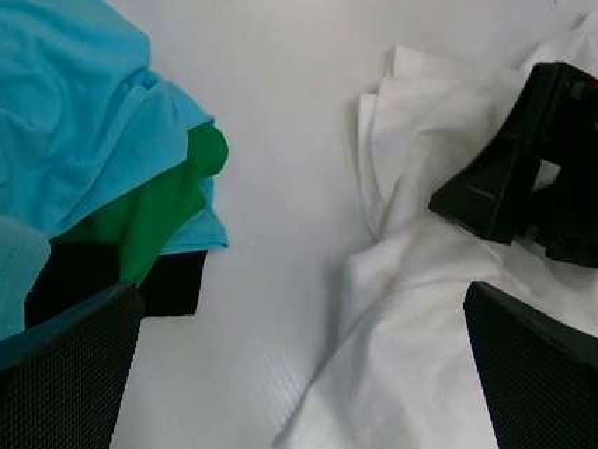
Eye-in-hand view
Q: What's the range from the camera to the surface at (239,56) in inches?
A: 16.7
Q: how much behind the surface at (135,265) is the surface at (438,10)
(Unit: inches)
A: 6.5
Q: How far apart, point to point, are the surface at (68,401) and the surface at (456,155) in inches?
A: 13.1
